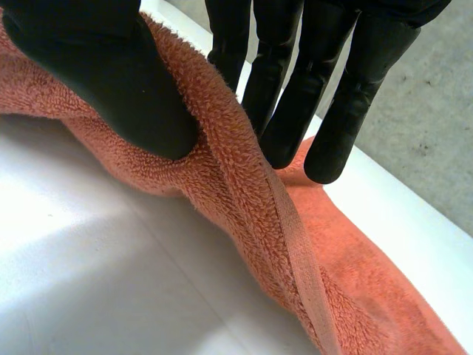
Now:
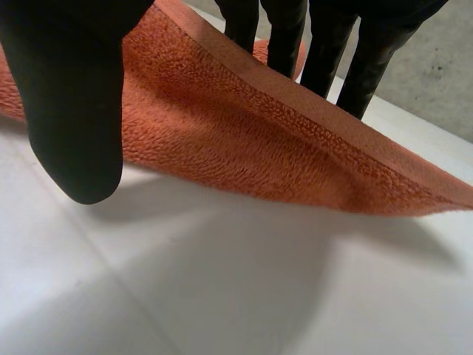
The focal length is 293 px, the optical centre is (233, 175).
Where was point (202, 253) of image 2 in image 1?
[255, 320]
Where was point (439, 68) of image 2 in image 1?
[425, 147]
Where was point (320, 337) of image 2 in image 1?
out of view
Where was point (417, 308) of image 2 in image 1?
out of view
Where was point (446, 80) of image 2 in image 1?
[430, 158]
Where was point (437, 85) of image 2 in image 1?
[422, 160]
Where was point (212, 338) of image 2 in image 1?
out of view
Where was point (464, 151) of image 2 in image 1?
[436, 221]
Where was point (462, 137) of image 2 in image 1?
[435, 206]
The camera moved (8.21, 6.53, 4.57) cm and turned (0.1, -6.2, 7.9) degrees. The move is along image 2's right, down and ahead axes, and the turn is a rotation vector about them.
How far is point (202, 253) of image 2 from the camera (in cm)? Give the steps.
Match in image 1: (255, 320)
Lens distortion: small
Corrected for the turn = (255, 320) rotated by (-0.1, 6.2, -7.9) degrees = (307, 317)
Parallax in x = 307 − 202 = 105 px
Pixels from centre = 307 − 233 = 74 px
Depth = (focal length × move right − pixels from centre × move ahead) / parallax = (293 × 8.21 − 74 × 4.57) / 105 = (2405.53 − 338.18) / 105 = 2067.35 / 105 = 19.7 cm
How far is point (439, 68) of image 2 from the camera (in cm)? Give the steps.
Match in image 1: (425, 147)
Lens distortion: small
Corrected for the turn = (425, 147) rotated by (-0.1, 6.2, -7.9) degrees = (467, 115)
Parallax in y = 115 − 68 = 47 px
Pixels from centre = 115 − 175 = -60 px
Depth = (focal length × move down − pixels from centre × move ahead) / parallax = (293 × 6.53 − (-60) × 4.57) / 47 = (1913.29 − (-274.2)) / 47 = 2187.49 / 47 = 46.5 cm
